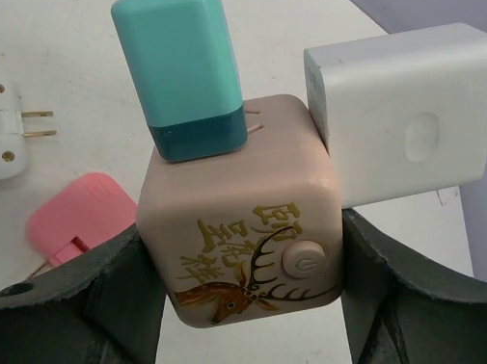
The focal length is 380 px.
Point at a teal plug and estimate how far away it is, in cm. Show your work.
Pixel: (180, 62)
Endpoints: (133, 79), (234, 56)
Size in the image = √((234 - 133)² + (79 - 56)²) = 104 px
True size ≈ 2.6 cm
Distance = focal length · true size / size in the image = 380 · 2.6 / 104 = 9.5 cm
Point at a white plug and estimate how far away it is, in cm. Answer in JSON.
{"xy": [407, 110], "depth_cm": 11.0}
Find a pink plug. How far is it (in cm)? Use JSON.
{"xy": [79, 216], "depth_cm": 21.8}
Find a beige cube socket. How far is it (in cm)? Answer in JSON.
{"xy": [243, 235], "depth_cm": 10.2}
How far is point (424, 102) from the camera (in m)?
0.109
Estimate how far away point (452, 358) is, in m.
0.058
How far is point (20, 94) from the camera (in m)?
0.228
